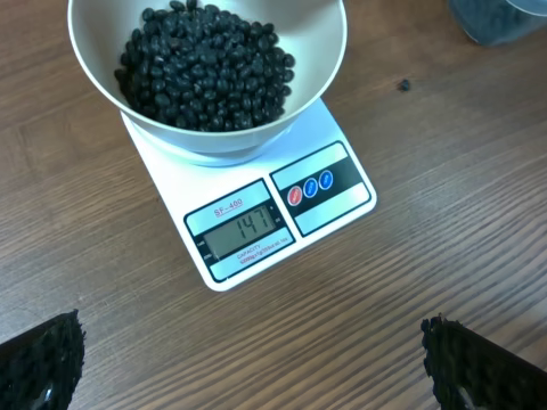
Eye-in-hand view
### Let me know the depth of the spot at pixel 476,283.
Roughly 31.0 cm from the viewpoint.

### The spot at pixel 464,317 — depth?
The depth is 30.1 cm.

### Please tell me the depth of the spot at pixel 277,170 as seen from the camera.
That's 28.7 cm.

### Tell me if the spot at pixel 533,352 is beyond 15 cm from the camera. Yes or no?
Yes

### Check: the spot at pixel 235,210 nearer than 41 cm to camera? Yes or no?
Yes

